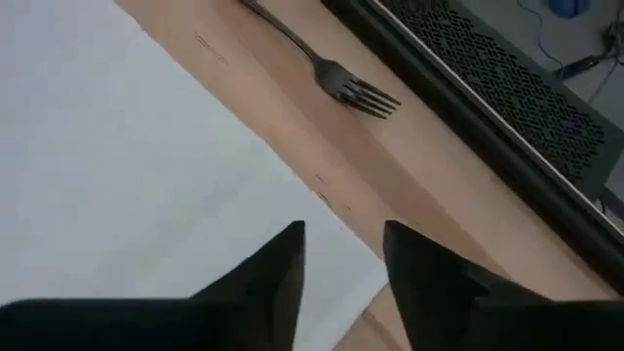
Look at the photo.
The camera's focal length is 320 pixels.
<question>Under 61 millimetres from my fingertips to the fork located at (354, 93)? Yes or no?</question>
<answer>No.</answer>
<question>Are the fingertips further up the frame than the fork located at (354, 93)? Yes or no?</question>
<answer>No.</answer>
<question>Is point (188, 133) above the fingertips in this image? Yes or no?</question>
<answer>Yes.</answer>
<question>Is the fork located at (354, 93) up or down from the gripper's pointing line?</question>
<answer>Up.</answer>
